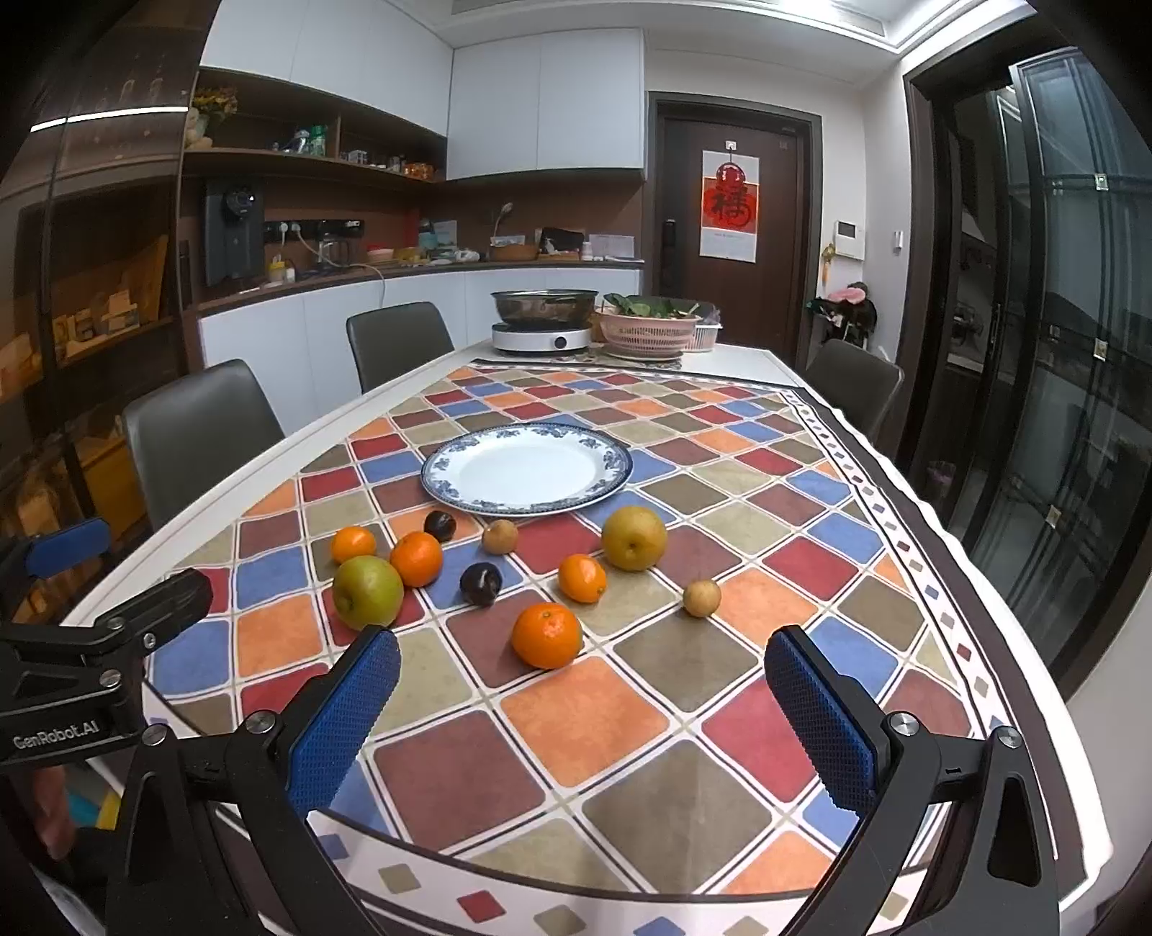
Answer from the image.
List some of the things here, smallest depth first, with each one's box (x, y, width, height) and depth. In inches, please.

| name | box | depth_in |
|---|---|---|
| orange tangerine | [510, 603, 72, 67] | 9.1 |
| orange tangerine | [389, 531, 54, 57] | 11.3 |
| green pear | [601, 505, 66, 67] | 11.9 |
| blue and white plate | [421, 423, 212, 94] | 18.2 |
| dark gray chair | [804, 339, 100, 100] | 29.9 |
| pink plastic basket | [600, 312, 99, 44] | 35.4 |
| metal pot | [492, 289, 106, 41] | 36.3 |
| dark gray chair | [346, 302, 108, 90] | 39.5 |
| pink plastic basket | [685, 324, 37, 28] | 43.6 |
| red wall calendar | [701, 150, 59, 113] | 77.2 |
| dark brown door | [654, 116, 155, 247] | 88.2 |

